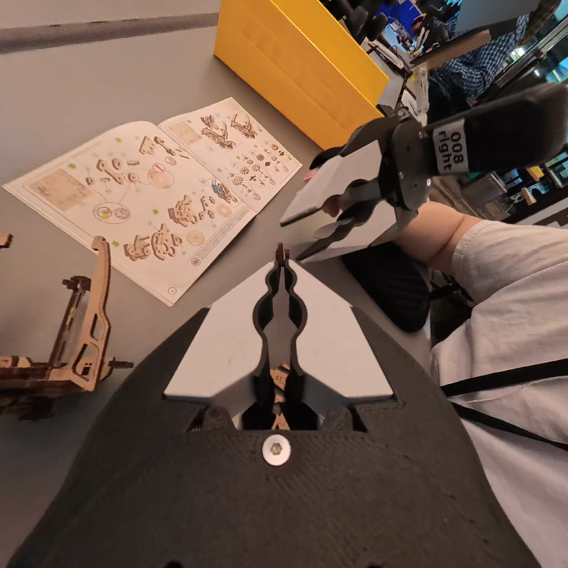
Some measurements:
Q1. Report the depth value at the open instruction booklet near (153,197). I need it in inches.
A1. 8.5 inches.

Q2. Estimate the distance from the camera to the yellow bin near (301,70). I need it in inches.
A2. 13.8 inches.

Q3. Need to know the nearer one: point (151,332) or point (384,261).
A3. Point (151,332).

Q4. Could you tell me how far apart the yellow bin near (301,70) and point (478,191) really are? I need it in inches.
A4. 174.2 inches.

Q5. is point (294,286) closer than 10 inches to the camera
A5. Yes.

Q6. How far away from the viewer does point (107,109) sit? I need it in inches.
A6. 9.4 inches.

